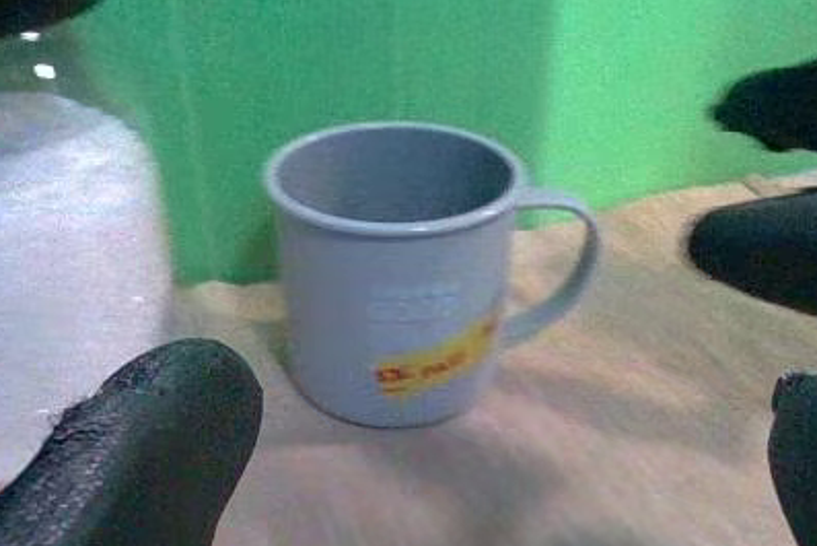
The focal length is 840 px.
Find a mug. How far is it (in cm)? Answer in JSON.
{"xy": [389, 279], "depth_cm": 25.2}
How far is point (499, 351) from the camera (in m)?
0.30
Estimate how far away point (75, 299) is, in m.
0.23
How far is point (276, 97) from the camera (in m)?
0.32
